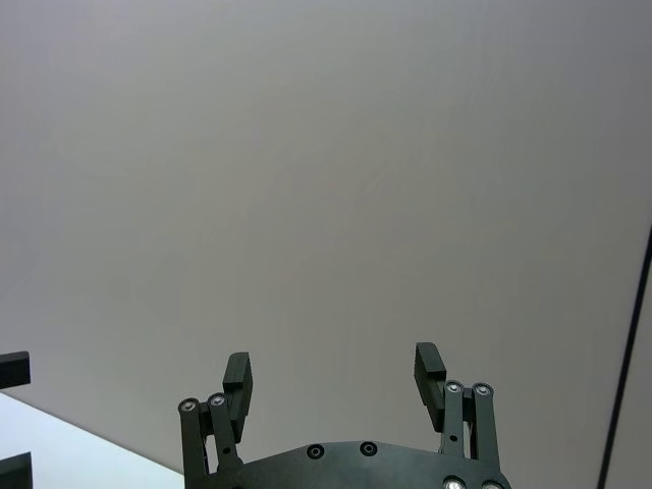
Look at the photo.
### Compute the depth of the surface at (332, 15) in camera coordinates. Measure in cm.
31.6 cm from the camera.

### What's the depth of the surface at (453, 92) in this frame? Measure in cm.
28.8 cm, roughly.

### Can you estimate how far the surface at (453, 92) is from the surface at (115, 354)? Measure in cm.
41.5 cm

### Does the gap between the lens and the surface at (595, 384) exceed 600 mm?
no

